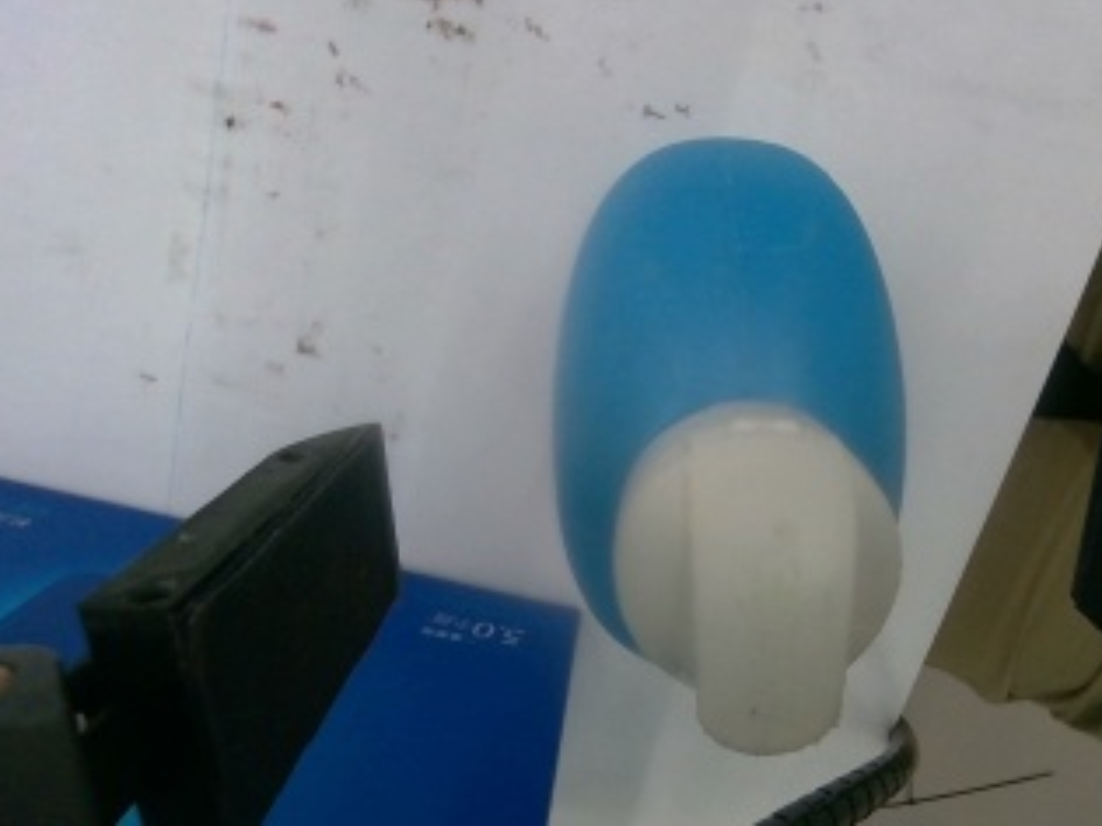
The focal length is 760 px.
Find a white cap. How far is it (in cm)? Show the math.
Location: (757, 533)
Edges: (694, 684), (815, 424)
Size in the image = √((815 − 694)² + (684 − 424)²) = 287 px
Physical size ≈ 3.1 cm
Depth = focal length × physical size ÷ size in the image = 760 × 3.1 ÷ 287 = 8.2 cm
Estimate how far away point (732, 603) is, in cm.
7.6
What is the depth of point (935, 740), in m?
1.10
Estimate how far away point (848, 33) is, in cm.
24.4
